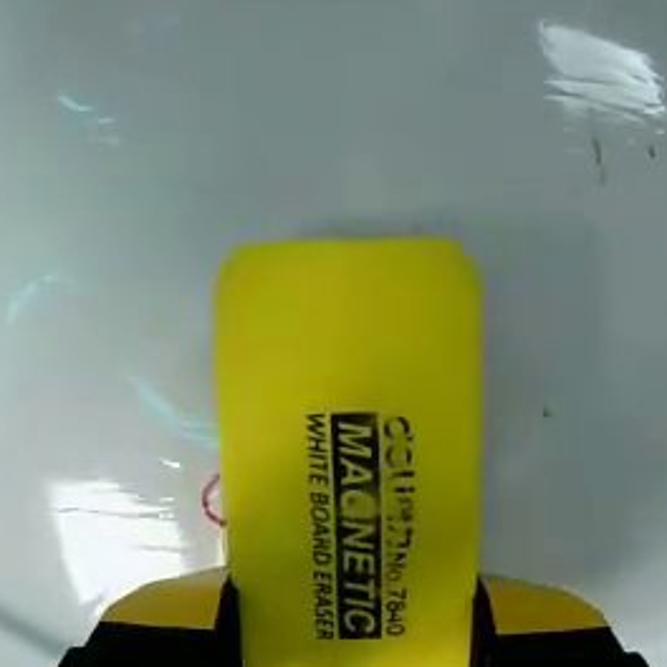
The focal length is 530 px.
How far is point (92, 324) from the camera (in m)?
0.123
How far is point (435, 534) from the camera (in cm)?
8.8
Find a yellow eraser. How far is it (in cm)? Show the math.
Position in the image: (349, 337)
Endpoints: (226, 495), (478, 495)
Size in the image = 478 - 226 = 252 px
Real size: about 4.4 cm
Distance from the camera = focal length * real size / size in the image = 530 * 4.4 / 252 = 9.3 cm
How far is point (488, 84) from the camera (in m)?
0.127
